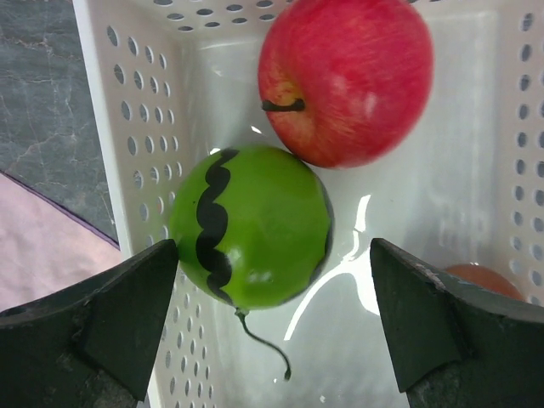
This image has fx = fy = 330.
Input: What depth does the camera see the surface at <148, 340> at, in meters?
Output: around 0.115 m
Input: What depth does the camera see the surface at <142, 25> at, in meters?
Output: around 0.154 m
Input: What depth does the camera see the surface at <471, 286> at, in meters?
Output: around 0.091 m
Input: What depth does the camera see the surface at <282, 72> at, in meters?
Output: around 0.139 m
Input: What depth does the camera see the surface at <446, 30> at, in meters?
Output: around 0.189 m
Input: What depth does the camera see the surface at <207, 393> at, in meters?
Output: around 0.214 m
